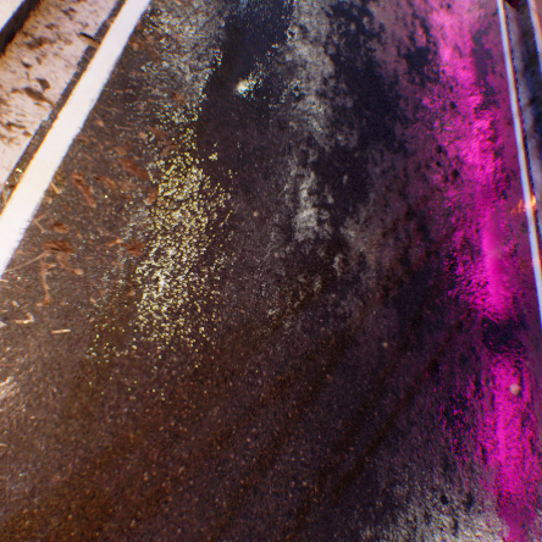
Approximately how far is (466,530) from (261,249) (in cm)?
270

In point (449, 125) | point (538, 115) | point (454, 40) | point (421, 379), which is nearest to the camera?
point (421, 379)

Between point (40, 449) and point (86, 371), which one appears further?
point (86, 371)

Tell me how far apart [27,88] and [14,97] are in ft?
0.37

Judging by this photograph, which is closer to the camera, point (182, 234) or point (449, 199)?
point (182, 234)

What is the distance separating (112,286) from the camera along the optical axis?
7.77 ft

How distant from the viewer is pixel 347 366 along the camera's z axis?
3.04 m

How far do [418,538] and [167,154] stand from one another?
3.33 meters

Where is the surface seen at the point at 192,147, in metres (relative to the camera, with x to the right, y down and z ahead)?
(-0.61, -0.96, 3.00)

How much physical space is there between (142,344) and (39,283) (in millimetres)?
673

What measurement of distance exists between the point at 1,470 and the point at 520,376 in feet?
14.5

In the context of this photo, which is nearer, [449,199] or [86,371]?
[86,371]

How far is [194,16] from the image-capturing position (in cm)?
348

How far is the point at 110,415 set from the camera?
2.13 metres

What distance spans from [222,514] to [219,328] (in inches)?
42.9

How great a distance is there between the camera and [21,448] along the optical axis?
1.89m

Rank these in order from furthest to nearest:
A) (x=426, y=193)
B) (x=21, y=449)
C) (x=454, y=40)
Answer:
(x=454, y=40) > (x=426, y=193) > (x=21, y=449)

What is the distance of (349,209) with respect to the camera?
3.64 meters

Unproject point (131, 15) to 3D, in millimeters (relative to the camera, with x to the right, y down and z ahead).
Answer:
(-1136, -2069, 3134)

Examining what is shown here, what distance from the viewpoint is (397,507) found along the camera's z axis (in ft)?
9.32

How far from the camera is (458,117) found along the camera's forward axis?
17.2 ft

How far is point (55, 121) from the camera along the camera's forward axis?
253 centimetres

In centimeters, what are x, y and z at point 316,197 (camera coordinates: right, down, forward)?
(40, -65, 348)
